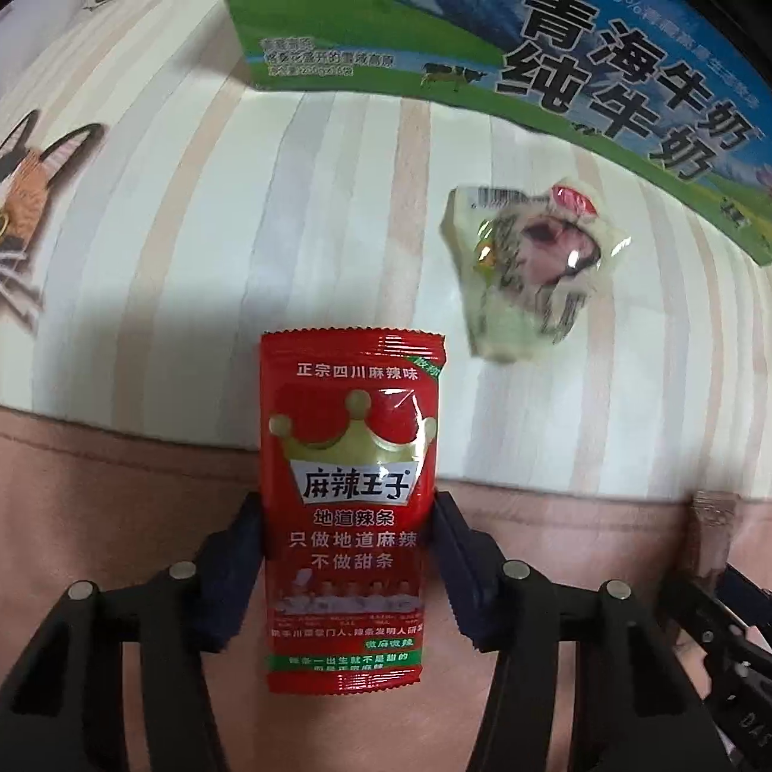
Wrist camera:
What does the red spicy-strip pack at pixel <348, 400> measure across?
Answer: 47 millimeters
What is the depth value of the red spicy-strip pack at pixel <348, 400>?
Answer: 99 millimeters
